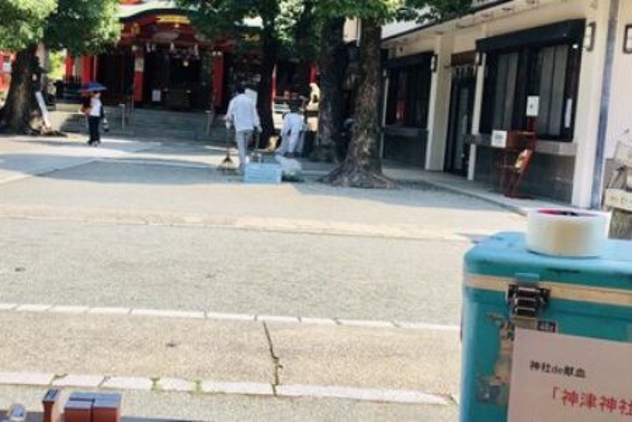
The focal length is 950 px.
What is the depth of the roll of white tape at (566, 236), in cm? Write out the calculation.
Edge pixels: (525, 230), (607, 236)
Actual span ≈ 24.3 cm
Apparent span = √((607 − 525)² + (236 − 230)²) = 82 px
Distance from the camera = focal length × actual span ÷ apparent span = 950 × 24.3 ÷ 82 = 281.5 cm
